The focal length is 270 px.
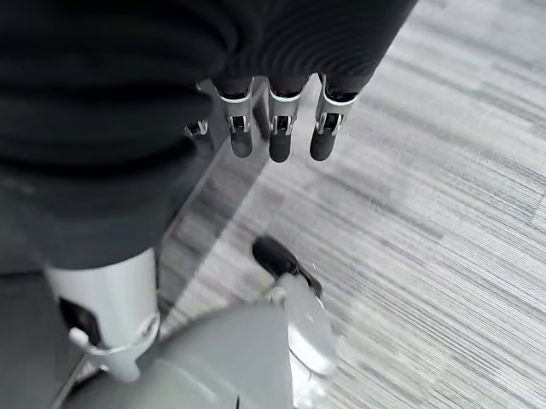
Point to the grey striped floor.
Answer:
(444, 205)

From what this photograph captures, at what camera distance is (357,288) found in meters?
0.561

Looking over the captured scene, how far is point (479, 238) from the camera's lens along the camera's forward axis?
54.1 cm

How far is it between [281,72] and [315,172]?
0.538 m

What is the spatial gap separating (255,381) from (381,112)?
62.7 centimetres

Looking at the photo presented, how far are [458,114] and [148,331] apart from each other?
725 millimetres

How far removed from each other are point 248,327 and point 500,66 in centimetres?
77.9

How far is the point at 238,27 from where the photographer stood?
6.2 cm

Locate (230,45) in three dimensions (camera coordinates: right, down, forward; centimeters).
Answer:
(-0.7, -4.3, 6.7)

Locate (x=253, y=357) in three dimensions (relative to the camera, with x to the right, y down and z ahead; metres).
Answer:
(-0.004, 0.088, 0.169)

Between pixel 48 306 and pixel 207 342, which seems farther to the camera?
pixel 48 306

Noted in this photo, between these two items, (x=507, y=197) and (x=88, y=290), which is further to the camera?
(x=507, y=197)

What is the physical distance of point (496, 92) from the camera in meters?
0.574

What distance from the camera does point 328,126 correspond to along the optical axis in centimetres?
15.5

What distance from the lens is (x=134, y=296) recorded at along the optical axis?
0.074 metres

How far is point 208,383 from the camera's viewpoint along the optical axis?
13.2cm

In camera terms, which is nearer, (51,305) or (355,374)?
(51,305)

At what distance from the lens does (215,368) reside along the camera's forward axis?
5.62 inches
